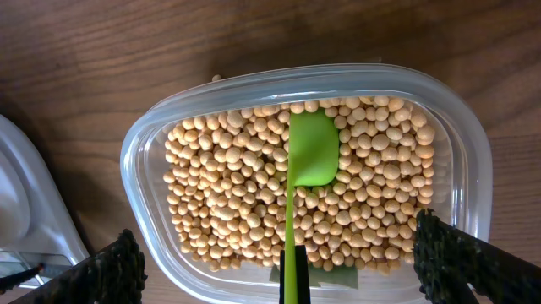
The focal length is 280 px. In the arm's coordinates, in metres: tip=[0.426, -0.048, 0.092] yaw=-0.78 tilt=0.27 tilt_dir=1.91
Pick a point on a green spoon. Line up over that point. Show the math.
Green spoon: pixel (313, 167)
Going straight down, the gripper lands at: (292, 188)
Gap right in the picture ≈ 0.011 m
Gap up in the picture ≈ 0.013 m
Picture right, in the arm's axes = (cos(yaw), sin(yaw)) = (cos(-0.78), sin(-0.78)) = (0.711, -0.703)
Picture up, in the arm's axes = (-sin(yaw), cos(yaw)) = (0.703, 0.711)
Move = gap right × picture right + gap up × picture up = 0.011 × (0.711, -0.703) + 0.013 × (0.703, 0.711) = (0.017, 0.002) m
New position = tip + move = (0.426, -0.048) + (0.017, 0.002) = (0.443, -0.046) m
Distance to move = √(0.017² + 0.002²) = 0.017 m
Lined up to begin with (within 0.02 m)? 0.017 < 0.02, so yes
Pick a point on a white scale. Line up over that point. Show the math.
White scale: pixel (40, 240)
Going straight down, the gripper lands at: (292, 188)
Gap right in the picture ≈ -0.251 m
Gap up in the picture ≈ -0.105 m
Picture right, in the arm's axes = (cos(yaw), sin(yaw)) = (cos(-0.78), sin(-0.78)) = (0.711, -0.703)
Picture up, in the arm's axes = (-sin(yaw), cos(yaw)) = (0.703, 0.711)
Move = gap right × picture right + gap up × picture up = -0.251 × (0.711, -0.703) + (-0.105) × (0.703, 0.711) = (-0.252, 0.102) m
New position = tip + move = (0.426, -0.048) + (-0.252, 0.102) = (0.174, 0.054) m
Distance to move = √((-0.252)² + 0.102²) = 0.272 m
Lined up to begin with (within 0.02 m)? 0.272 ≥ 0.02, so no
